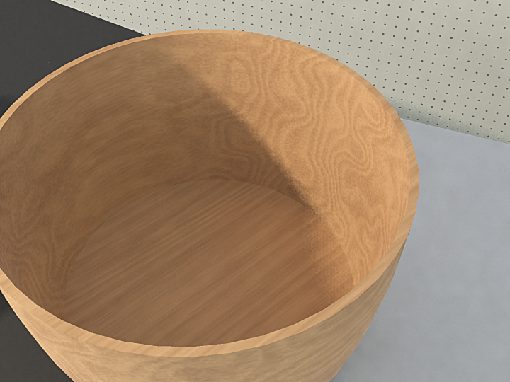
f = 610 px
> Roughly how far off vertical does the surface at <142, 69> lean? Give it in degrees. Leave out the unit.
2
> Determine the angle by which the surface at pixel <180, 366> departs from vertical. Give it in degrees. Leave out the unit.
1
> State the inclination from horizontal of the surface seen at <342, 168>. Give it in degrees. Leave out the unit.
84
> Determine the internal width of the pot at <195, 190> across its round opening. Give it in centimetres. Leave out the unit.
20
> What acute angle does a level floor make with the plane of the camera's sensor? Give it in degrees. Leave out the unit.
41
